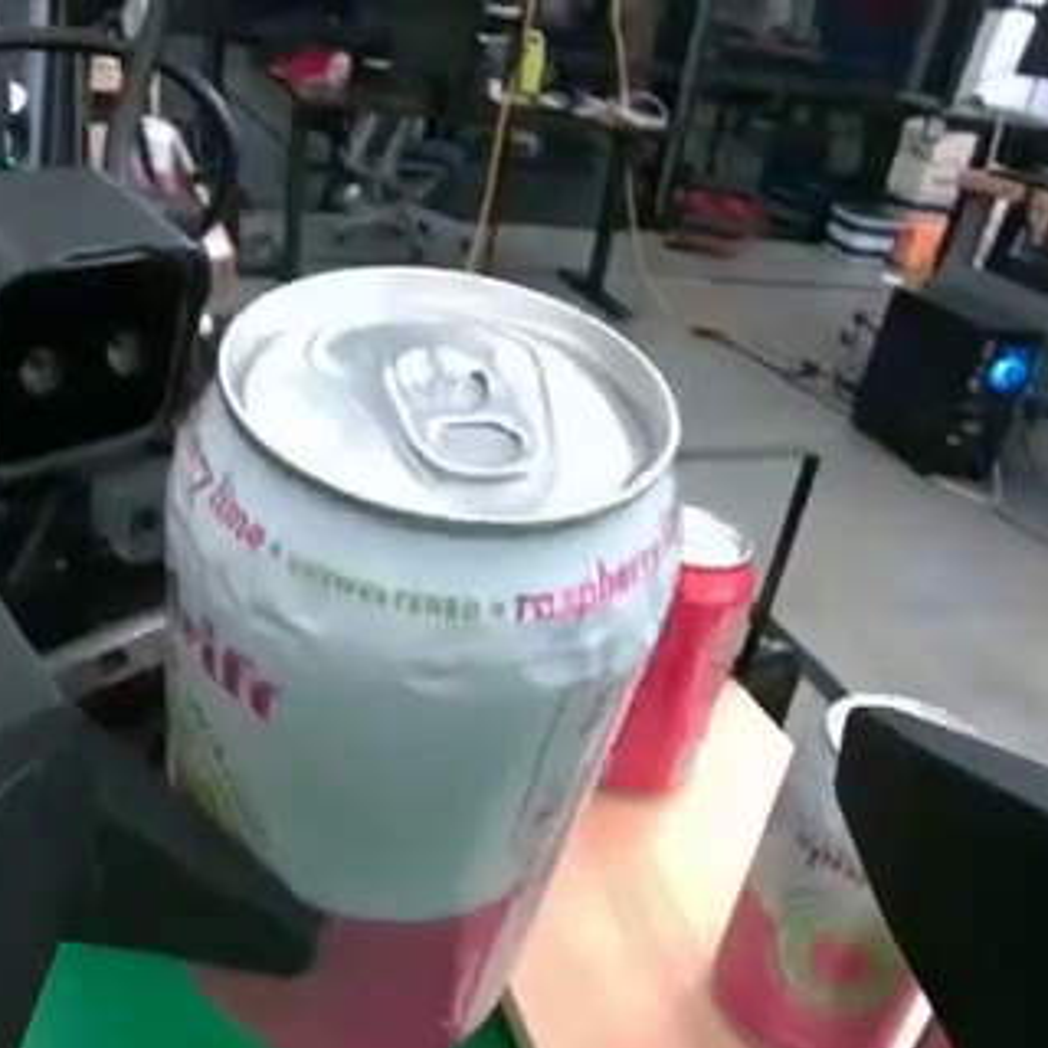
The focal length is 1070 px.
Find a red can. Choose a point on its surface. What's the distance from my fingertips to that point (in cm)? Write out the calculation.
Where the fingertips would meet: pixel (490, 760), depth ≈ 10.9 cm
Red can: pixel (712, 600), depth ≈ 42.6 cm
Forward = object depth − fingertip depth = 42.6 − 10.9 = 31.7 cm
Right of the fingertips ≈ 12.0 cm
Down from the fingertips ≈ -1.0 cm
Distance = √(forward² + right² + down²) = √(31.7² + 12.0² + (-1.0)²) = 33.9 cm
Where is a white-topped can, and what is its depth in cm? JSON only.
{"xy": [420, 469], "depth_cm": 11.5}
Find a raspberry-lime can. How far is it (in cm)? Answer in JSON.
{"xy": [813, 980], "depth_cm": 34.2}
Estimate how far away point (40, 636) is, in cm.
19.4
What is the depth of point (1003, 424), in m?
3.081
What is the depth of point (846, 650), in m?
2.302
